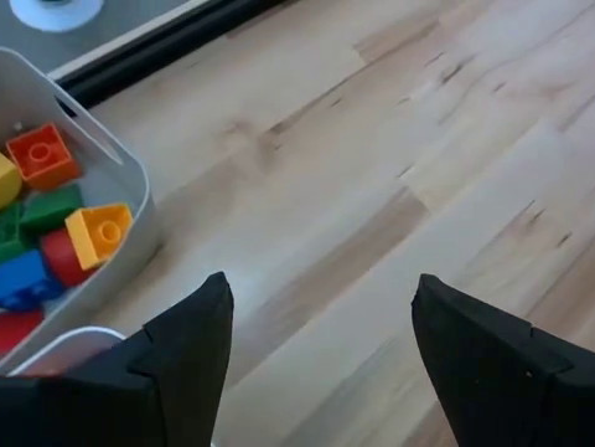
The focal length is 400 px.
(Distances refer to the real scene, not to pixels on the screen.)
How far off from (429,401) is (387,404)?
0.095 feet

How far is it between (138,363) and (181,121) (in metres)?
0.275

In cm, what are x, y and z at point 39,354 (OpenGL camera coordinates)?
(-11.3, -5.7, -16.9)

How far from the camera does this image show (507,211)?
12.63 inches

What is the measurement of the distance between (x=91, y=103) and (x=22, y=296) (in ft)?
0.497

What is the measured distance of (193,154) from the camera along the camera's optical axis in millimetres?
300

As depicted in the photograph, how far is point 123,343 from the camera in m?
0.068

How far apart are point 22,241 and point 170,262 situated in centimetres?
8.8

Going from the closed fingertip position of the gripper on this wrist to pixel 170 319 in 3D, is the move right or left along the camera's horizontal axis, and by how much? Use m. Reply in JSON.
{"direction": "left", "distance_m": 0.031}

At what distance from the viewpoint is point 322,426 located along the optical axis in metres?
0.251

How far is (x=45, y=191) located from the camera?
0.262m

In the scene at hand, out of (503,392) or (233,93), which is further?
(233,93)

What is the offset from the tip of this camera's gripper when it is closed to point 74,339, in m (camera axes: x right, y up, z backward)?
(-0.107, -0.032, -0.067)

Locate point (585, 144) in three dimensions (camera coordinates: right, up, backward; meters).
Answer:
(0.249, 0.068, -0.353)

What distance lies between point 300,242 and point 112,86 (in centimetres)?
18.8

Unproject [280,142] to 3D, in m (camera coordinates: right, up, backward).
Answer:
(-0.013, 0.063, -0.313)

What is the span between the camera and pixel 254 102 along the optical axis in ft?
1.057

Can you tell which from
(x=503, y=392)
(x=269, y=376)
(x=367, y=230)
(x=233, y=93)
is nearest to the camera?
(x=503, y=392)

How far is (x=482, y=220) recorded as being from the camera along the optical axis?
31.5 cm

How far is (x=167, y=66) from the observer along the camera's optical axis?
1.056 feet

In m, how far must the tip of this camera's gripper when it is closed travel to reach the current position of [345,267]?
0.180

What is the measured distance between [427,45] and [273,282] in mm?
258

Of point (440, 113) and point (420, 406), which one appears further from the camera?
point (440, 113)

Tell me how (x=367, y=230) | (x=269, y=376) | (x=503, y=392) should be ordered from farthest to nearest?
1. (x=367, y=230)
2. (x=269, y=376)
3. (x=503, y=392)

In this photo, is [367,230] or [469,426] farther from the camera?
[367,230]

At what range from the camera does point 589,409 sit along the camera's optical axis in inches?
2.05

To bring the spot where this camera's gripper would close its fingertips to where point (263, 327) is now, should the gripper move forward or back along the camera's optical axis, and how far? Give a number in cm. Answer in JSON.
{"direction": "forward", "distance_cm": 15.6}
